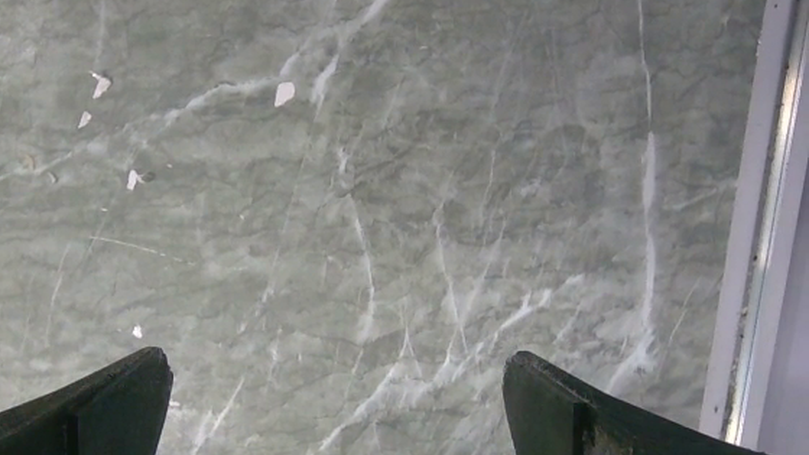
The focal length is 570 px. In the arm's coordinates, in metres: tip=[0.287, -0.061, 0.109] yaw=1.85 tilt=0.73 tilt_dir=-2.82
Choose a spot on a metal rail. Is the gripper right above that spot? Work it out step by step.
Metal rail: at (766, 195)
Where the gripper would land: (358, 296)
Error right in the image ≈ 0.181 m
Error up in the image ≈ 0.046 m
Image right, in the arm's axes = (cos(yaw), sin(yaw)) = (cos(1.85), sin(1.85)) = (-0.276, 0.961)
Image up, in the arm's axes = (-sin(yaw), cos(yaw)) = (-0.961, -0.276)
Move = error right * image right + error up * image up = 0.181 * (-0.276, 0.961) + 0.046 * (-0.961, -0.276) = (-0.094, 0.161) m
New position = tip + move = (0.287, -0.061) + (-0.094, 0.161) = (0.193, 0.100) m
Length of the move = sqrt((-0.094)^2 + 0.161^2) = 0.186 m
Lined up (within 0.02 m)? 0.186 >= 0.02, so no
